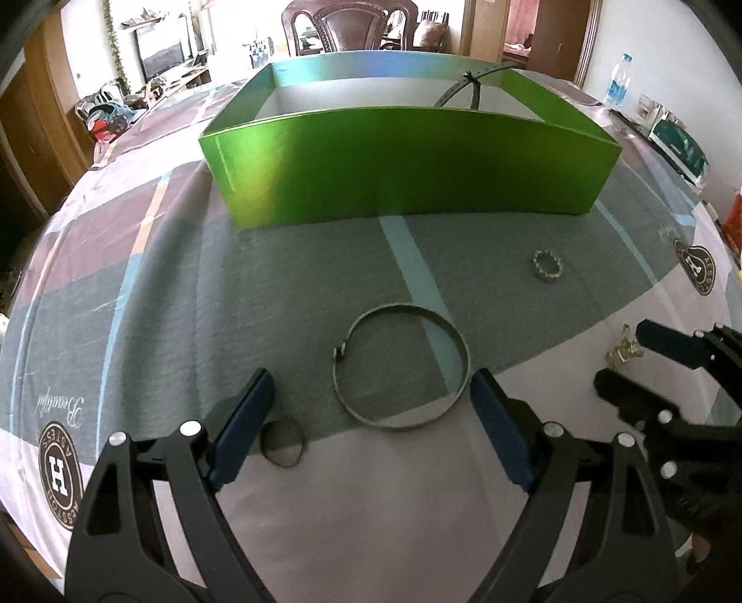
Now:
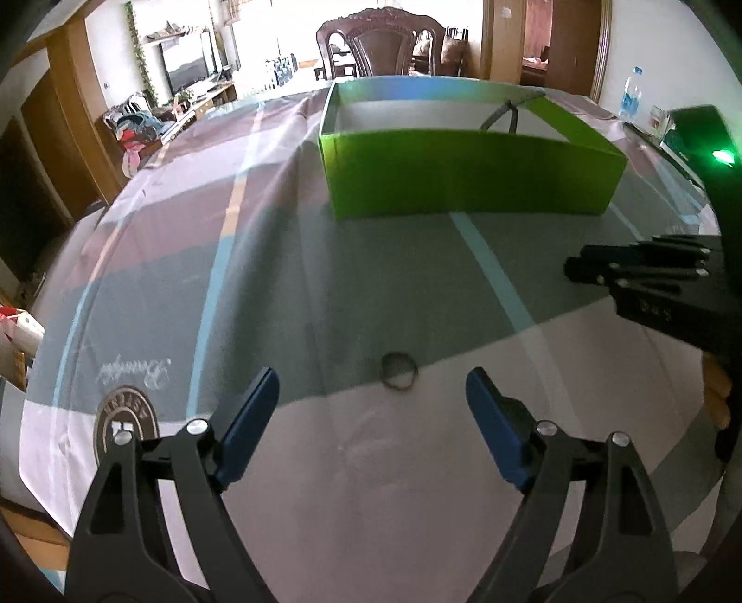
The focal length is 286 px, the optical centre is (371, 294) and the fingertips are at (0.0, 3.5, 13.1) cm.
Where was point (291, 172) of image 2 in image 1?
[204, 173]
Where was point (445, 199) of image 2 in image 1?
[381, 198]
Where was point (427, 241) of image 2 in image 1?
[344, 258]
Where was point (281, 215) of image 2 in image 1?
[185, 228]
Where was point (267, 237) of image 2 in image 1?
[163, 258]
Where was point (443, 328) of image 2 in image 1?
[345, 385]
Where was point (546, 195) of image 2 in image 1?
[512, 189]
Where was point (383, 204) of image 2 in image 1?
[297, 209]
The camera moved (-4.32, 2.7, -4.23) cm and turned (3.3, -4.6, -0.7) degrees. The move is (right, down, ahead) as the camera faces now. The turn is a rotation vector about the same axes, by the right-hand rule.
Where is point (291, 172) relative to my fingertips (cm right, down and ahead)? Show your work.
In image 1: (204, 173)
Lens distortion: too large to triangulate
Estimated depth: about 25.5 cm
Right of the camera: about -7.9 cm
Down from the camera: about -11.9 cm
From the fingertips = (right, down, depth) - fingertips = (-7.9, -11.9, 25.5) - (0.0, 3.5, 13.1) = (-7.9, -15.4, 12.4) cm
Between the fingers? no
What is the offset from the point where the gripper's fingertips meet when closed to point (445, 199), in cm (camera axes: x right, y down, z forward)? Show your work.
In image 1: (381, 198)
Lens distortion: too large to triangulate
Estimated depth: about 20.9 cm
Right of the camera: about 5.8 cm
Down from the camera: about -7.4 cm
From the fingertips = (right, down, depth) - fingertips = (5.8, -7.4, 20.9) - (0.0, 3.5, 13.1) = (5.8, -10.9, 7.8) cm
Between the fingers? no
